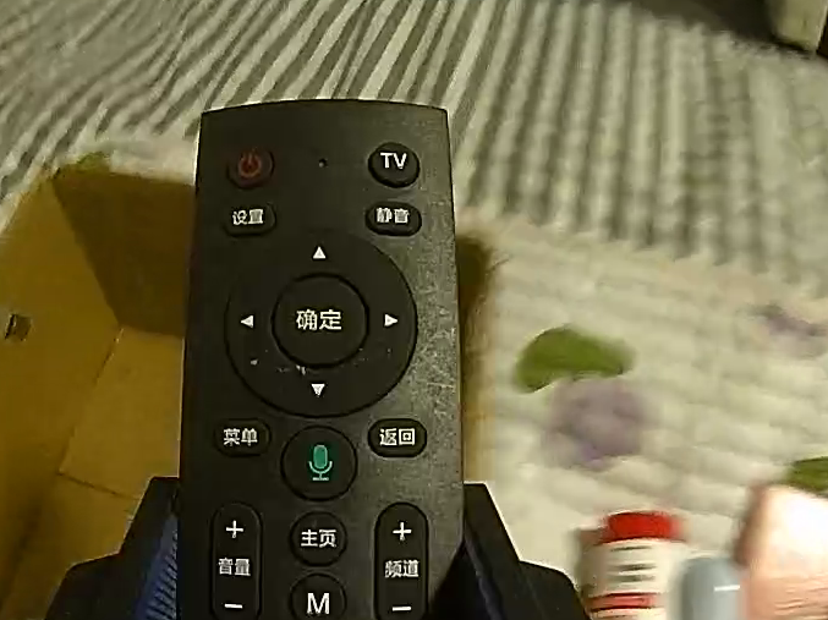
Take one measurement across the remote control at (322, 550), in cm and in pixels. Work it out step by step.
Actual span ≈ 3.8 cm
Endpoints: (182, 550), (456, 551)
Span in the image = √((456 − 182)² + (551 − 550)²) = 274 px
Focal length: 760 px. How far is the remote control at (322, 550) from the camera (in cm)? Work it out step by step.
Depth = focal length × actual span / span in the image = 760 × 3.8 / 274 = 10.5 cm
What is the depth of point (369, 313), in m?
0.107
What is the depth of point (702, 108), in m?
0.382
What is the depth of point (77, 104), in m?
0.446
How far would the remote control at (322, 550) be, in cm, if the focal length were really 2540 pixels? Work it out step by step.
Depth = focal length × actual span / span in the image = 2540 × 3.8 / 274 = 35.2 cm
